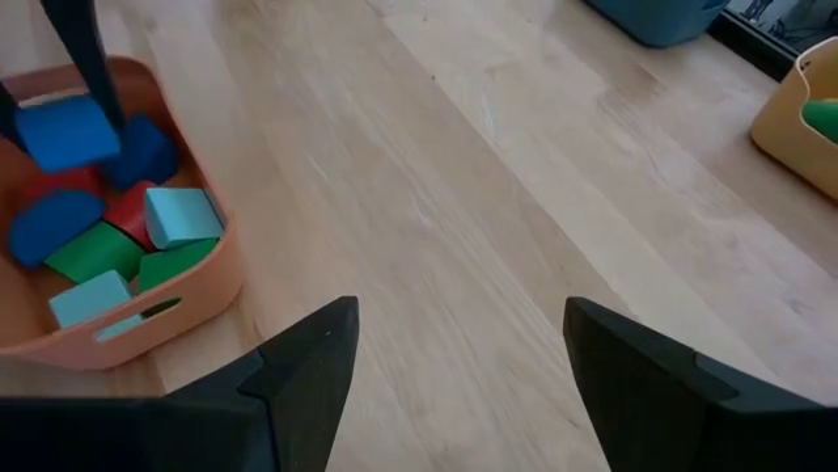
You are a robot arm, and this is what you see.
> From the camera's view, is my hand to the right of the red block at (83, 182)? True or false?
True
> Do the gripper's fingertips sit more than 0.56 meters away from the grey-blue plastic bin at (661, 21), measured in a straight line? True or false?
False
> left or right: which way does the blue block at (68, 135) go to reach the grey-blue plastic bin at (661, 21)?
right
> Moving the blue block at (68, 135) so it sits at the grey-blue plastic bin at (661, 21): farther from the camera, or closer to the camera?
farther
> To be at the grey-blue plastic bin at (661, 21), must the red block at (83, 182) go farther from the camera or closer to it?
farther
